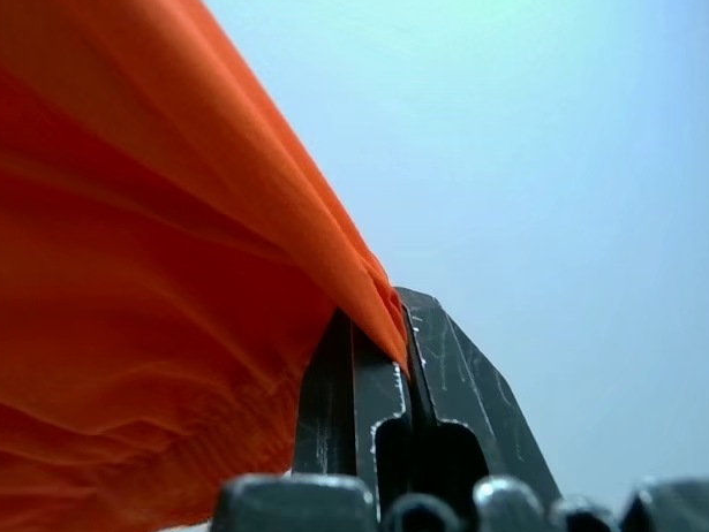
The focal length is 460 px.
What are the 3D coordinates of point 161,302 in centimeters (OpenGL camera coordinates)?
(-4.0, -0.8, -9.4)

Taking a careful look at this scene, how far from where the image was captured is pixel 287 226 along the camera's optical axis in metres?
0.066

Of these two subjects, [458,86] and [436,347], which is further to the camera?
[458,86]

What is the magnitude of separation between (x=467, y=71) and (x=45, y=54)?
21.10 inches

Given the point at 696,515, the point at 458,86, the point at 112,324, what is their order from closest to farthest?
the point at 696,515, the point at 112,324, the point at 458,86

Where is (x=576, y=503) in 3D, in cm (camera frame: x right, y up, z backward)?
(2.6, -2.8, -5.2)

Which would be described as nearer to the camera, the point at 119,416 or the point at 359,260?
the point at 359,260

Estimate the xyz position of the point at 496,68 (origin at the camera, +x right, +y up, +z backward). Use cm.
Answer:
(16.9, 23.6, -54.3)

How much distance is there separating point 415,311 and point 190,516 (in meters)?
0.093

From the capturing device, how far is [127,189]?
0.078m

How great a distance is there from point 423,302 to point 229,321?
0.042m

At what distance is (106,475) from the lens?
4.78 inches

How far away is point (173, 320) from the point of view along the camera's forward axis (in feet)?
0.321

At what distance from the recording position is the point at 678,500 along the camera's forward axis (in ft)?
0.156

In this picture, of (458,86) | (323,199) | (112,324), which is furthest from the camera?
(458,86)

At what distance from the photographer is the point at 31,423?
0.376ft

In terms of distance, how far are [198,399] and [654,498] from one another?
0.303 ft

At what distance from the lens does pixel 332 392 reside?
6.5cm

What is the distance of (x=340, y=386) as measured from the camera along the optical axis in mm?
65

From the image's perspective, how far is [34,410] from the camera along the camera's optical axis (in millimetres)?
107

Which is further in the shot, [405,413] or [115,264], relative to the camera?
[115,264]

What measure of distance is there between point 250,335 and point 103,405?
4.4 centimetres
